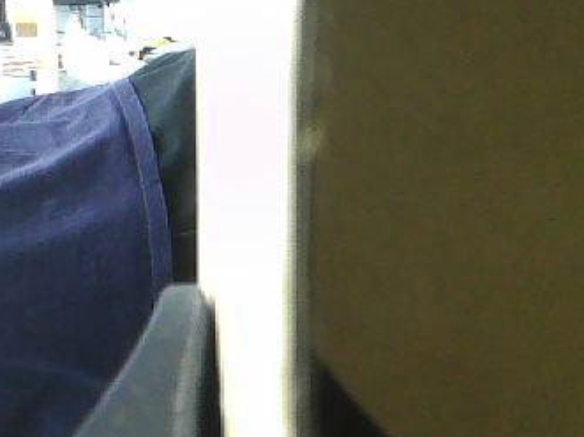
Which is nearer to the camera, would you say: point [126, 383] or point [115, 330]?

point [126, 383]

Which is nearer to the camera, would you say: point [104, 258] or point [71, 60]?

point [104, 258]

Which is nearer to the camera, would you say: point [143, 355] or point [129, 198]?

point [143, 355]

Roughly how far is point [126, 383] from point [115, 330] in the actual scene in centimeters?

approx. 74.5 cm

